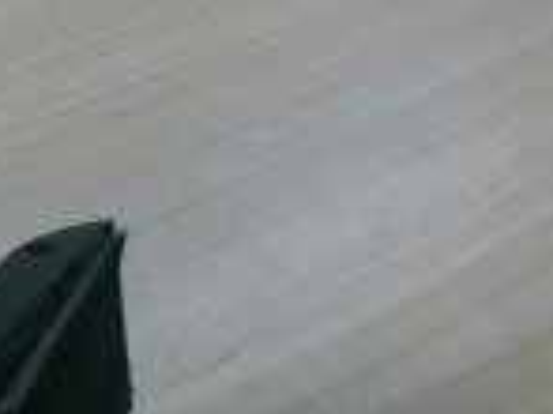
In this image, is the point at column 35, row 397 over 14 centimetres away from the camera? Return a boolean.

False

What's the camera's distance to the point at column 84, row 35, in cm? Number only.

16.6

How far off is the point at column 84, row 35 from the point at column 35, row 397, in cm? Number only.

10.9

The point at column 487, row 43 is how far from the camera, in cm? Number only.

17.6

